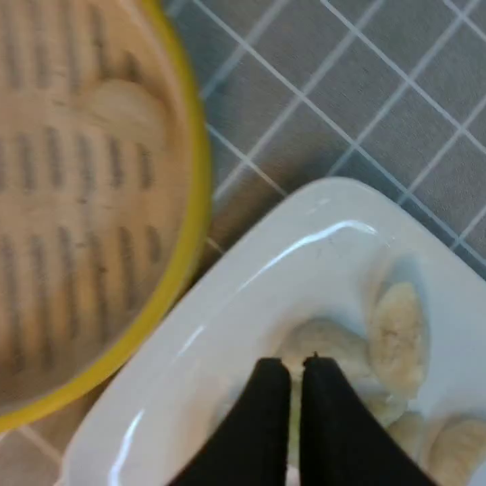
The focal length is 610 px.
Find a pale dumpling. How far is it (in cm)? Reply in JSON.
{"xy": [397, 326], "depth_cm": 31.6}
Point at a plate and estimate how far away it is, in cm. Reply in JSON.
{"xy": [337, 244], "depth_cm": 32.3}
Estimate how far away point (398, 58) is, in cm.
34.5
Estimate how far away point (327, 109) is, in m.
0.339
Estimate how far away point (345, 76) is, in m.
0.340
